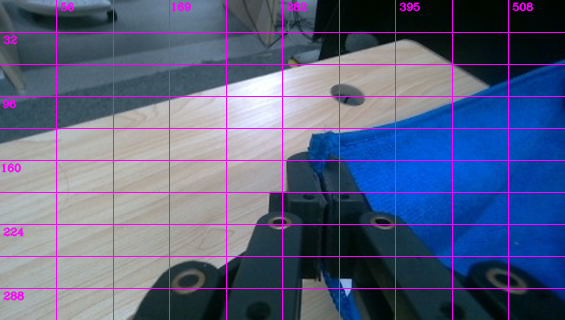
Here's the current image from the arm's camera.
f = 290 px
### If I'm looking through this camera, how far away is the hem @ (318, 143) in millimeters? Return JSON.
{"value_mm": 109}

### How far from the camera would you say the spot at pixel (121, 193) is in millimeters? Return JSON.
{"value_mm": 254}

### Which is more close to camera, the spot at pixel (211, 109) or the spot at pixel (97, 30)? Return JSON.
{"value": "spot at pixel (211, 109)"}

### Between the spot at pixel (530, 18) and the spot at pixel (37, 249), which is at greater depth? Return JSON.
{"value": "spot at pixel (530, 18)"}

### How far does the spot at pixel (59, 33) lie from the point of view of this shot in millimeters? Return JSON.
{"value_mm": 1405}

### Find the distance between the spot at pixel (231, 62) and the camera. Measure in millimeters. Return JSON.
{"value_mm": 1459}

